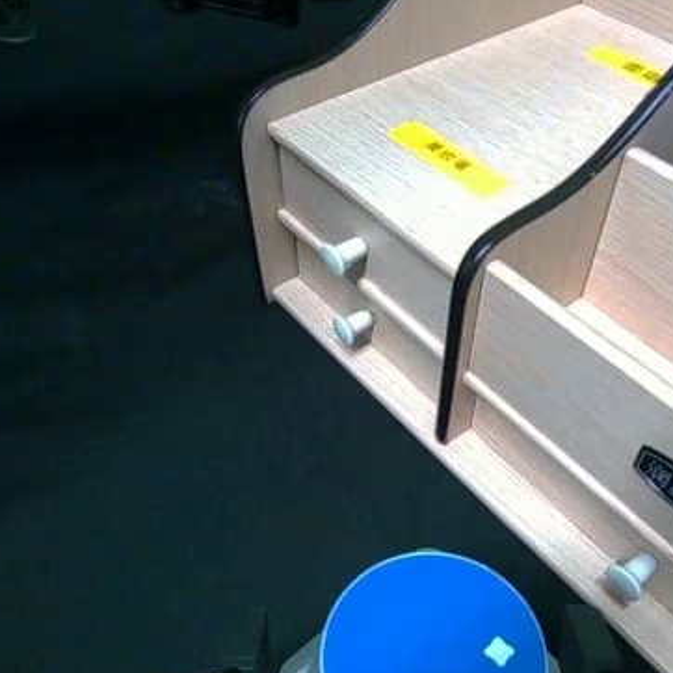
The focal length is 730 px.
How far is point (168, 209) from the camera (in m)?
0.368
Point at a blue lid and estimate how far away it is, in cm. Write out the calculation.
Position in the image: (434, 657)
Opposite edges: (320, 663), (547, 663)
Size in the image = 547 - 320 = 227 px
Real size ≈ 5.3 cm
Distance = focal length × real size / size in the image = 730 × 5.3 / 227 = 17.0 cm
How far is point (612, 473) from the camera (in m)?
0.205
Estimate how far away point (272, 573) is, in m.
0.243
